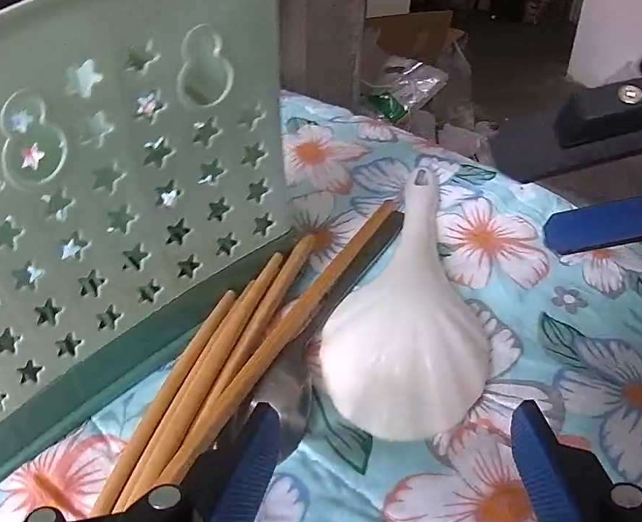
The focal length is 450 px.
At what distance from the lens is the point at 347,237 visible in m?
0.237

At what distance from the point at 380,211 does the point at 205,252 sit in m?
0.099

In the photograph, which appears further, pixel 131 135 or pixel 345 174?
pixel 345 174

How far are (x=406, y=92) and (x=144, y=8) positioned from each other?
837 millimetres

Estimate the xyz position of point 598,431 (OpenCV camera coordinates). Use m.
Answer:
(0.107, 0.067, 0.141)

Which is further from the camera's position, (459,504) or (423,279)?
(423,279)

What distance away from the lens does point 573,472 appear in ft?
0.250

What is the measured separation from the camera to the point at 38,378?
0.492ft

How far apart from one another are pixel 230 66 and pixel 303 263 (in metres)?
0.101

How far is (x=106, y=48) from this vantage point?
0.119m

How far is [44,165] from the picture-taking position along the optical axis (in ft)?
0.402

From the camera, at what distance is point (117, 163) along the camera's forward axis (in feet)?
0.471

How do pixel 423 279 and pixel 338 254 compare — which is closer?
pixel 423 279

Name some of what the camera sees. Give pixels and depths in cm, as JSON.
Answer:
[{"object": "spoon", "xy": [406, 346], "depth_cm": 17.4}, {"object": "holder", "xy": [60, 208], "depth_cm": 13.4}]

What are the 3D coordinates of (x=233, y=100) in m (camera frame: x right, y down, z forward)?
(-0.036, -0.063, 0.166)

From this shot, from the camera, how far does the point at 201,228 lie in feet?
0.609

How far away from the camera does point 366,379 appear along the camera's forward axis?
0.168m

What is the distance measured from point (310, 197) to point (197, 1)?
5.83 inches
